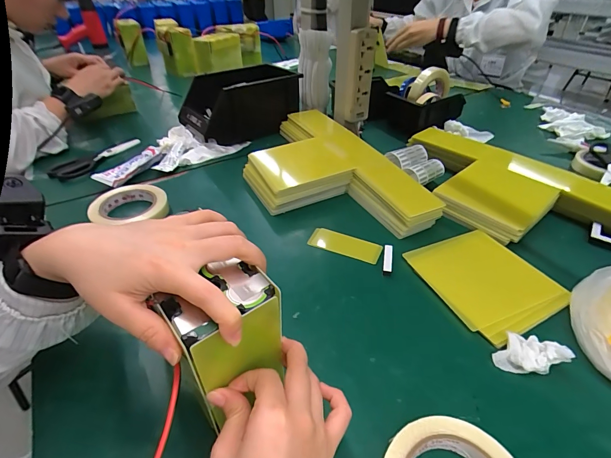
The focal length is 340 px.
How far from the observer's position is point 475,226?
1.671ft

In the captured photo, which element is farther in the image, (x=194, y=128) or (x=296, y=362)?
(x=194, y=128)

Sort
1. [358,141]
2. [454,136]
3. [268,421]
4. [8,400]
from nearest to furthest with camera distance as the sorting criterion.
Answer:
[268,421] < [358,141] < [454,136] < [8,400]

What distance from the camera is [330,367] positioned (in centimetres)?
35.4

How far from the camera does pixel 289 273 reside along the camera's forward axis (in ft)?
1.493

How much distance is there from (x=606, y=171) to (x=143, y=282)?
0.754m

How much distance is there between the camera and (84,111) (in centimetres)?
69.6

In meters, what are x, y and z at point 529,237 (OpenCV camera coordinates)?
(0.328, 0.013, 0.500)

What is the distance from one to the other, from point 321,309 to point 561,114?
2.646 ft

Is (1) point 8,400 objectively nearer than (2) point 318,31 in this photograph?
No

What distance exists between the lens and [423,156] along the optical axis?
0.625m

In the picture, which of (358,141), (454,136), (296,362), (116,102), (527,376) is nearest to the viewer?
(296,362)

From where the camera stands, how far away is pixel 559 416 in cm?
31.4

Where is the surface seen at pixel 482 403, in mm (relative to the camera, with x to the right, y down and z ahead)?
(169, 167, 326)

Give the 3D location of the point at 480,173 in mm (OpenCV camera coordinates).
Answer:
(296, -94, 576)

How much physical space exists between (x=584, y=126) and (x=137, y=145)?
3.180 ft

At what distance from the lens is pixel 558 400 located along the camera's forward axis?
32.6 cm

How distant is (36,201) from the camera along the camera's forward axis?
0.252 meters

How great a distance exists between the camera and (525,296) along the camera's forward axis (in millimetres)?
414

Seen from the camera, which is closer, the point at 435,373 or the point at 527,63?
the point at 435,373

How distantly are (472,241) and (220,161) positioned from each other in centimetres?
48.1

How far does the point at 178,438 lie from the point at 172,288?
0.520 ft

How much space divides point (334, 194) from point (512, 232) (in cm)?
27.3
